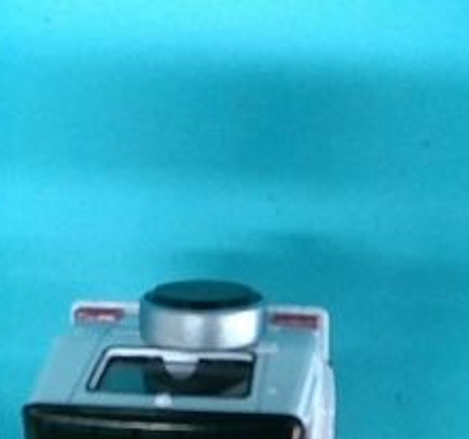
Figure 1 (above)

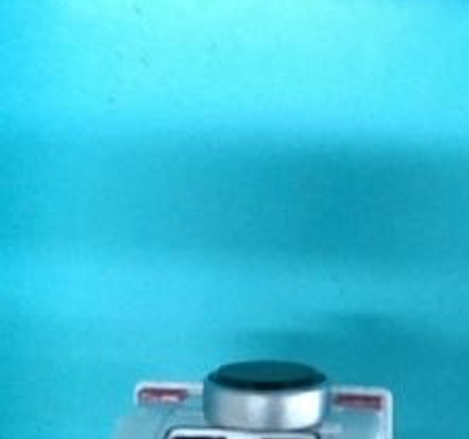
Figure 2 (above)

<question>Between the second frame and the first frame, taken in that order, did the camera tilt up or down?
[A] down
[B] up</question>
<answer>A</answer>
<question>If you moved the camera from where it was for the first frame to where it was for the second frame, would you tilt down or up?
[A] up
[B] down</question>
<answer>A</answer>
